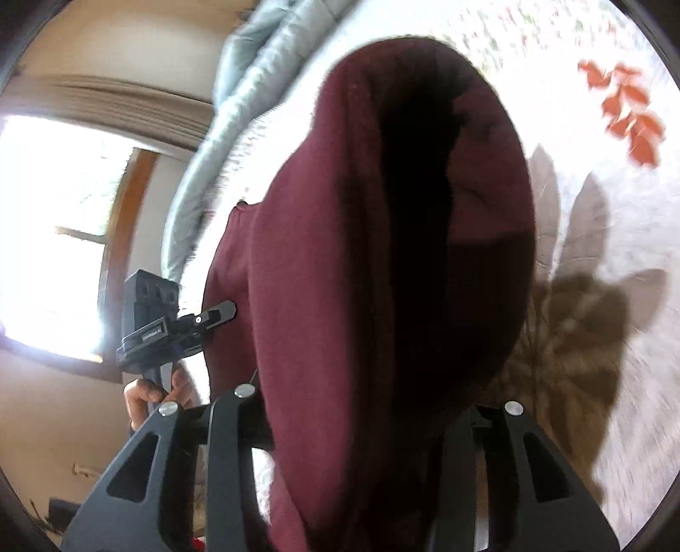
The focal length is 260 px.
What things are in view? Maroon cloth, printed bedding, window, curtain, hand-held gripper, hand
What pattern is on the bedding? Leaf prints on a pale background
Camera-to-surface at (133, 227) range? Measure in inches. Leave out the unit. 42.4
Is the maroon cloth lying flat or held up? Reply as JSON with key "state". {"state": "held up"}
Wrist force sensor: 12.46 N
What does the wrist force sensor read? The wrist force sensor reads 12.46 N.
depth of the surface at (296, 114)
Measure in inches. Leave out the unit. 17.4
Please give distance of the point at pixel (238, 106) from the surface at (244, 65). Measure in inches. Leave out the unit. 11.6
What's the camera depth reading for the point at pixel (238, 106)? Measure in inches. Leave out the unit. 21.3
